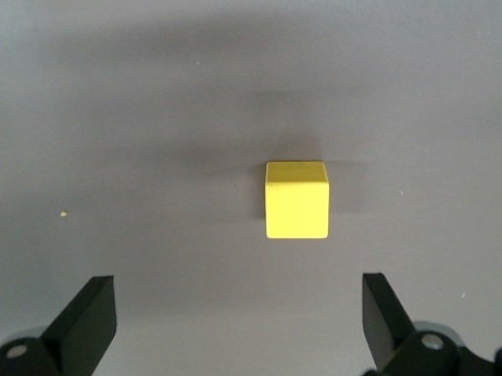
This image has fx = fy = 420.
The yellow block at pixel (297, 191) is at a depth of 33.0 cm.
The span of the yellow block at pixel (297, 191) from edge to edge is 5.0 cm.
